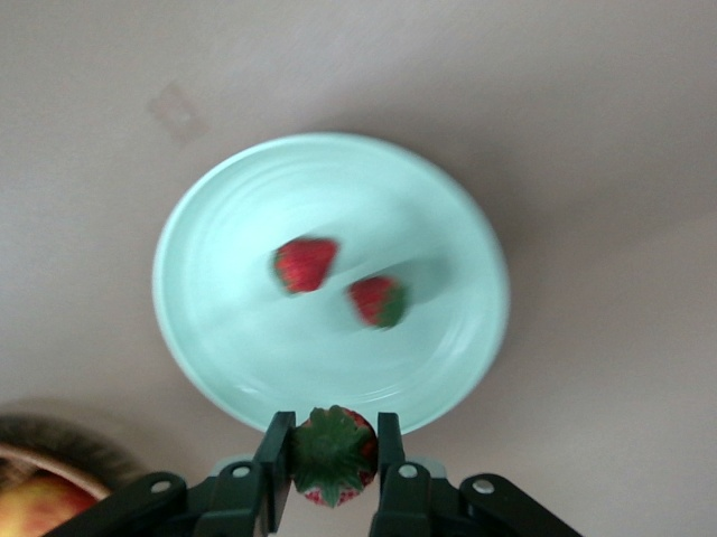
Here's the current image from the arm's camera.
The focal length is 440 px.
Query: Depth-wise, how much farther is the red-yellow apple at 35,508 than the spot at pixel 530,93?
[1] 8 mm
[2] 16 mm
[3] 33 mm
[4] 67 mm
Result: [4] 67 mm
Query: What distance is there between the spot at pixel 105,414 and the spot at pixel 530,93?
[1] 347 mm
[2] 245 mm
Result: [1] 347 mm
Query: How much distance separates the camera from the spot at pixel 372,289?
[1] 239 mm
[2] 139 mm
Result: [1] 239 mm
